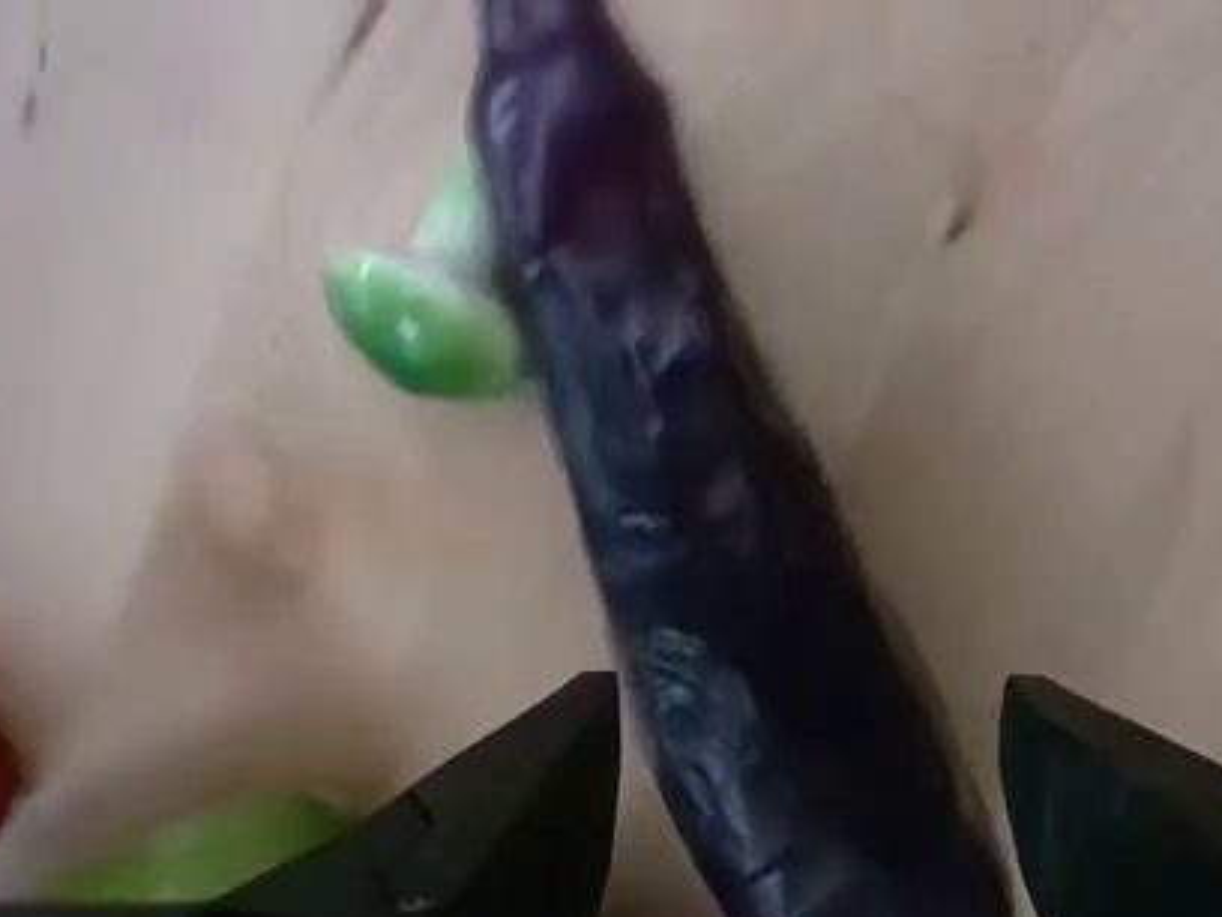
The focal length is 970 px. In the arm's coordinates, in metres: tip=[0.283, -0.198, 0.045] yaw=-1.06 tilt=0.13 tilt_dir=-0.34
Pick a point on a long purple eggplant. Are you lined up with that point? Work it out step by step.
Long purple eggplant: at (714, 600)
Spot straight below the gripper: (760, 667)
Offset right in the picture ≈ -0.005 m
Offset up in the picture ≈ 0.009 m
Picture right, in the arm's axes = (cos(yaw), sin(yaw)) = (cos(-1.06), sin(-1.06)) = (0.489, -0.872)
Picture up, in the arm's axes = (-sin(yaw), cos(yaw)) = (0.872, 0.489)
Move = offset right × picture right + offset up × picture up = -0.005 × (0.489, -0.872) + 0.009 × (0.872, 0.489) = (0.005, 0.009) m
New position = tip + move = (0.283, -0.198) + (0.005, 0.009) = (0.288, -0.189) m
Distance to move = √(0.005² + 0.009²) = 0.010 m
Lined up (within 0.02 m)? 0.010 < 0.02, so yes
